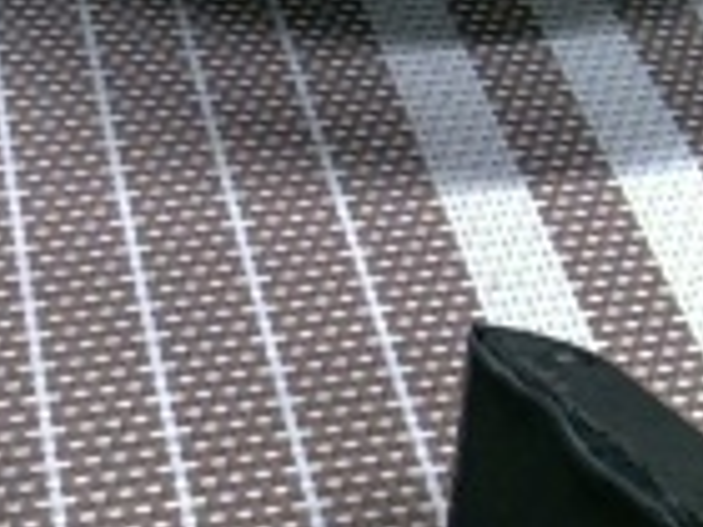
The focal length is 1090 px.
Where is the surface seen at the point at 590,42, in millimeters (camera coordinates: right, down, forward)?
(30, -29, 159)

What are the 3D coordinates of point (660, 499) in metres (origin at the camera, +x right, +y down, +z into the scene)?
(0.019, 0.015, 0.074)

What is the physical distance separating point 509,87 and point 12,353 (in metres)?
0.07

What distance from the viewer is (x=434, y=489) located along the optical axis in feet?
0.38

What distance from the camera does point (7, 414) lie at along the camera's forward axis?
4.31 inches

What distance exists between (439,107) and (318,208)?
0.077 ft

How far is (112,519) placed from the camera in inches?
4.16

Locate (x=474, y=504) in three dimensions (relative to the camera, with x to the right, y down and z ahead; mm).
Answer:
(10, 20, 92)

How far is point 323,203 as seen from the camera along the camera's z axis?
0.13 metres

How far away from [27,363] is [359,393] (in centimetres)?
3.6

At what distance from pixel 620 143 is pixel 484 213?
0.074ft

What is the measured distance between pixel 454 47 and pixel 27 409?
0.08m

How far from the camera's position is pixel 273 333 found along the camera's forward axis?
0.12m

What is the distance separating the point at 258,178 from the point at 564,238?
1.45 inches

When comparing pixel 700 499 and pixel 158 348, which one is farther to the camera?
pixel 158 348

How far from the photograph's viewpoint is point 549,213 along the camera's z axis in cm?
14.0

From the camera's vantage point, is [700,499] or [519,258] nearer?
[700,499]

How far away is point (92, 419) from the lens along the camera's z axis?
11.1 cm

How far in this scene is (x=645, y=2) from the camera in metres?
0.17

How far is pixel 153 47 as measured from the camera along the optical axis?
0.14 metres
